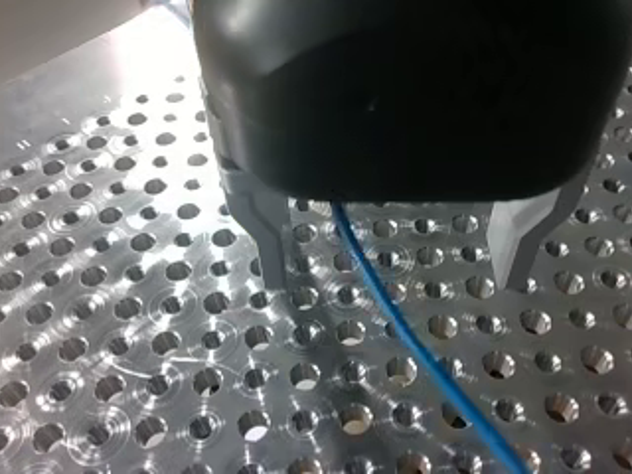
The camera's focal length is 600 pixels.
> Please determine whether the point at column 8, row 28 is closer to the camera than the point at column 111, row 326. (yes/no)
No
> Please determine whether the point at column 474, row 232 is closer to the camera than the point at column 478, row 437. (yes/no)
No
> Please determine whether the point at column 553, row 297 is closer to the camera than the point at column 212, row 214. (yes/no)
Yes
